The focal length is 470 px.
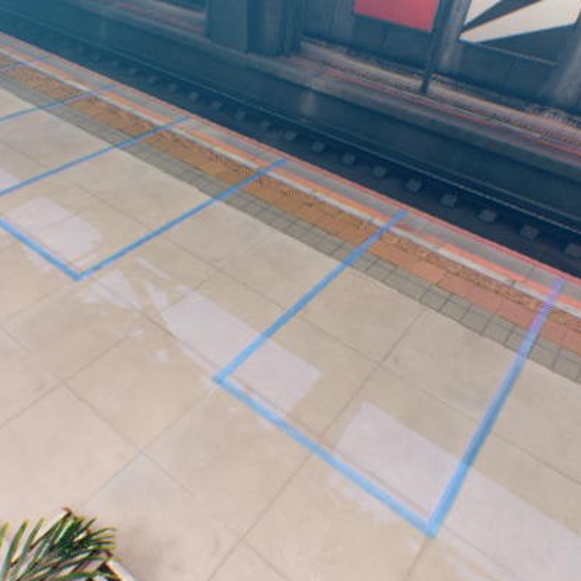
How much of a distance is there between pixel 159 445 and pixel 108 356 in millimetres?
1574

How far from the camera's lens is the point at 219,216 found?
28.9 ft

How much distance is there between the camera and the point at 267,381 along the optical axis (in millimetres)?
6152

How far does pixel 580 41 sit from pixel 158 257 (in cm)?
1232

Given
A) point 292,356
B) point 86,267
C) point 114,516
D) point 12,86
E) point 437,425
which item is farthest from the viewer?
point 12,86

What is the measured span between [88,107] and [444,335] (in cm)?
1028

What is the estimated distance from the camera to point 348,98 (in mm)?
14310

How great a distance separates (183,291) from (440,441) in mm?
4246

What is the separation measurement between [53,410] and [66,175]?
568 centimetres

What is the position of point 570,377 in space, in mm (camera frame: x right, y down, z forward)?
(3926, 1250, 6810)

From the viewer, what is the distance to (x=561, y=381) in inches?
264

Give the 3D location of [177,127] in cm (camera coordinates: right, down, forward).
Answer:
(-280, -394, 1147)

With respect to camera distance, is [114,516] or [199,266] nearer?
[114,516]

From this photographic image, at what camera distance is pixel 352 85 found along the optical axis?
47.7 feet

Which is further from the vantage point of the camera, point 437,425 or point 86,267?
point 86,267

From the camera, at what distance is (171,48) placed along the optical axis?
17365 millimetres

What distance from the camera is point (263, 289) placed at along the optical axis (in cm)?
746

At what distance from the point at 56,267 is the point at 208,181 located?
3.68 m

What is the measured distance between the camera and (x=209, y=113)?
15.2 metres

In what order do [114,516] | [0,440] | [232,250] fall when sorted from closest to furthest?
1. [114,516]
2. [0,440]
3. [232,250]

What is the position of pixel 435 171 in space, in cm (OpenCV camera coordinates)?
(399, -327, 1350)

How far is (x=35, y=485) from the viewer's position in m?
4.81

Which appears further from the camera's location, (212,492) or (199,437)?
(199,437)
